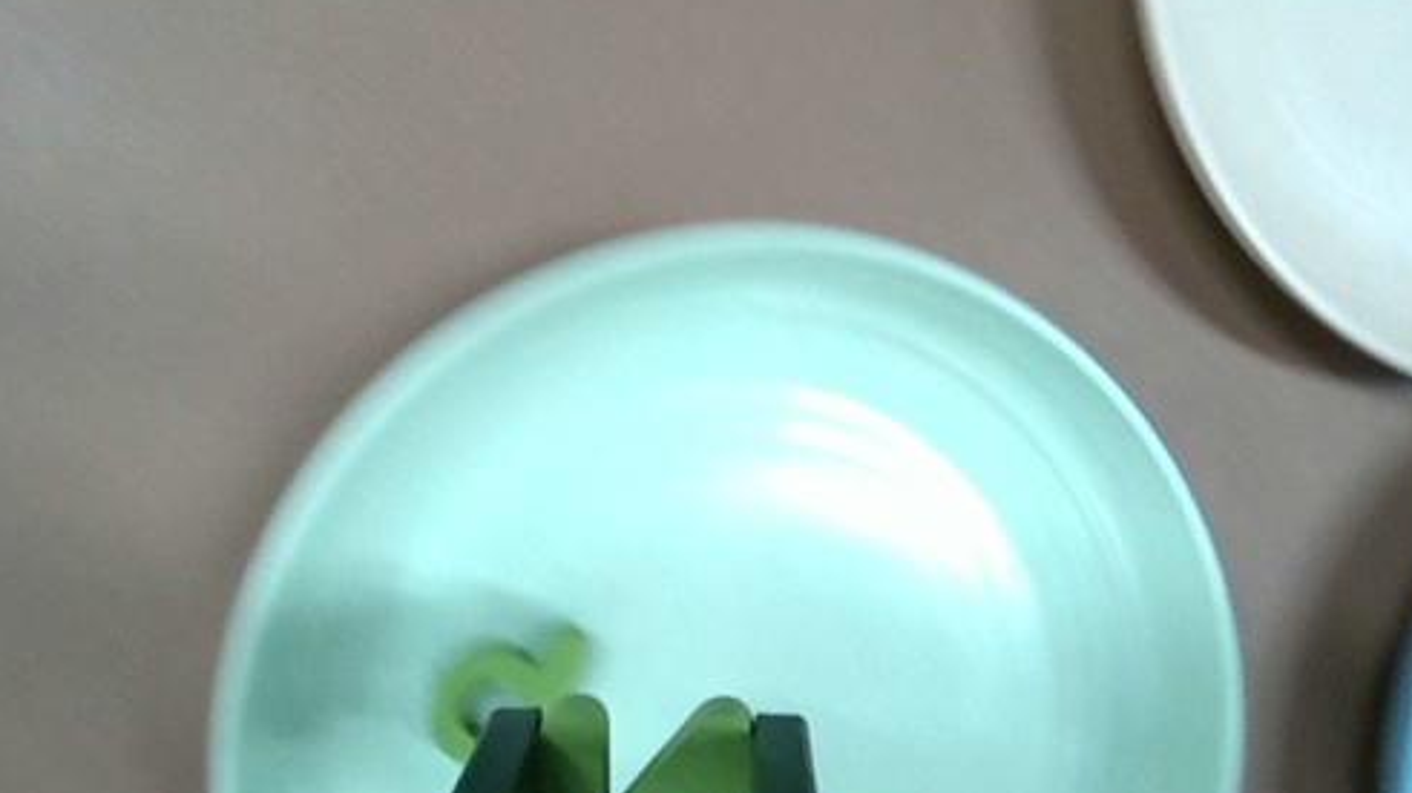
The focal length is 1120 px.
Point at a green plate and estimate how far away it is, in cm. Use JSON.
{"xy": [806, 475], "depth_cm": 23.2}
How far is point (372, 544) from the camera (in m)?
0.205
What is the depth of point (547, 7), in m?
0.229
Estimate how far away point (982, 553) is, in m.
0.239
